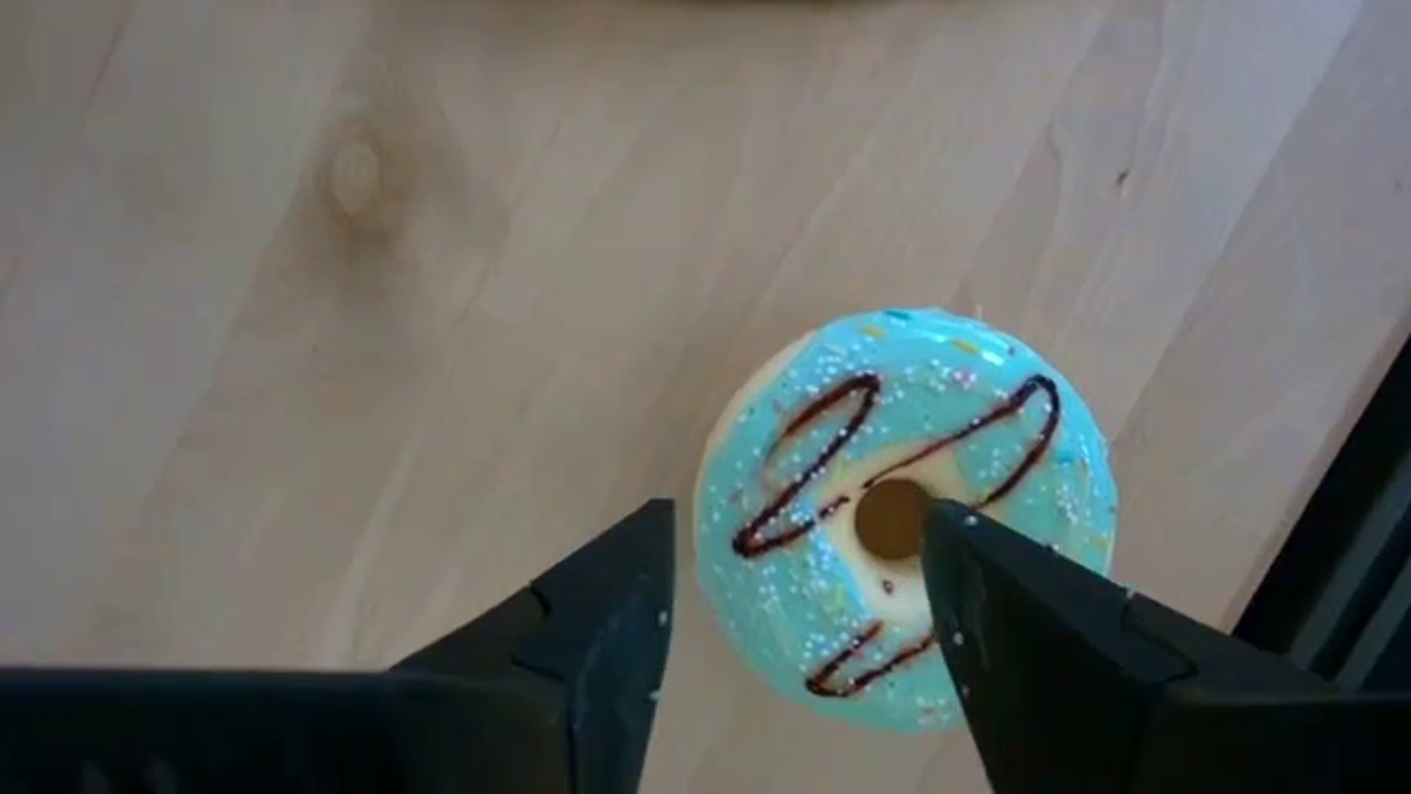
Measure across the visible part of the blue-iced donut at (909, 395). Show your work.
Physical size: about 8.0 cm
Edge pixels: (745, 656), (1043, 362)
Apparent size = sqrt((1043 - 745)^2 + (656 - 362)^2) = 419 px
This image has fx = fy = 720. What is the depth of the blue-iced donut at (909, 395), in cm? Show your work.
Distance = focal length * physical size / apparent size = 720 * 8.0 / 419 = 13.7 cm
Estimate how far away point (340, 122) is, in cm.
15.8
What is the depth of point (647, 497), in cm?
16.6
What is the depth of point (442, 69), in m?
0.156
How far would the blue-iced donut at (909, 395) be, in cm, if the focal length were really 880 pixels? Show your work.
Distance = focal length * physical size / apparent size = 880 * 8.0 / 419 = 16.8 cm
